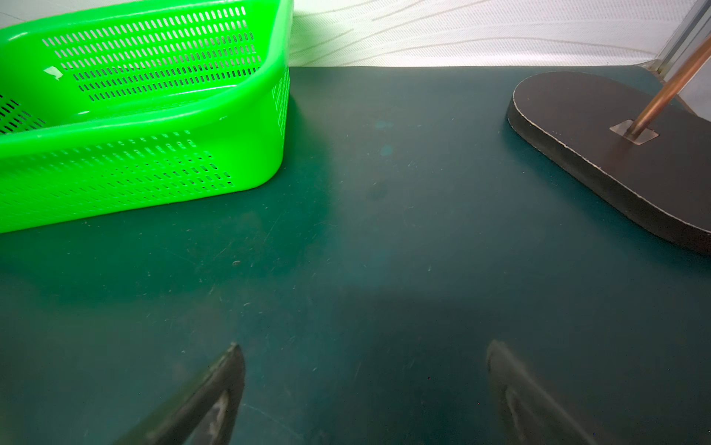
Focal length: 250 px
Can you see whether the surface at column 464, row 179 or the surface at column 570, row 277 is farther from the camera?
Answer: surface at column 464, row 179
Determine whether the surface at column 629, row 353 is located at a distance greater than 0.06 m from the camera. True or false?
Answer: True
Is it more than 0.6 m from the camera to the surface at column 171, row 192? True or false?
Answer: False
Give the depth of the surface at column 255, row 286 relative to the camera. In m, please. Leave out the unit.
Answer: 0.187
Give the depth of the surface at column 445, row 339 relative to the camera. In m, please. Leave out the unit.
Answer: 0.157
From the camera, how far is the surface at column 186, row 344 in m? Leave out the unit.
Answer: 0.167
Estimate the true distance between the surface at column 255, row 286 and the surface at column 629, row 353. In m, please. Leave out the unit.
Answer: 0.240
